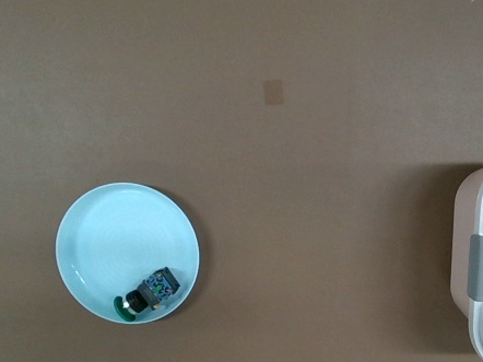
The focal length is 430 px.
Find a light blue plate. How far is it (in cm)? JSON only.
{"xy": [124, 231], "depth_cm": 55.6}
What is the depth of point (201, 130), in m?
0.537
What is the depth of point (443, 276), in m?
0.564
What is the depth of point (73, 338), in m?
0.583
